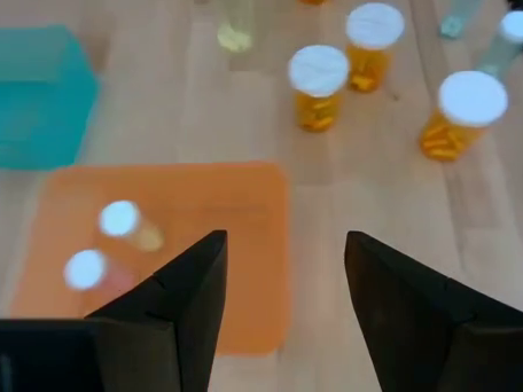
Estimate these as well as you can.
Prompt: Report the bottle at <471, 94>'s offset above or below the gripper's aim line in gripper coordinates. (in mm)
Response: Up by 29 mm.

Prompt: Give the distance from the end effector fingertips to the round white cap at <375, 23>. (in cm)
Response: Roughly 26.4 cm.

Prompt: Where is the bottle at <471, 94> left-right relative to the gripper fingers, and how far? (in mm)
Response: Right by 149 mm.

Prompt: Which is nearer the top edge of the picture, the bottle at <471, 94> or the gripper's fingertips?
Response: The bottle at <471, 94>.

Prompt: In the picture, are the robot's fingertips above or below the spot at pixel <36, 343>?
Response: Above.

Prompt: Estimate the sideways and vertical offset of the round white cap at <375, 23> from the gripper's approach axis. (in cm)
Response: Right by 9.0 cm; up by 8.0 cm.

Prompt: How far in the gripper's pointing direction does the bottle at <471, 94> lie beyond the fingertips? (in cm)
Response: Roughly 17.9 cm.

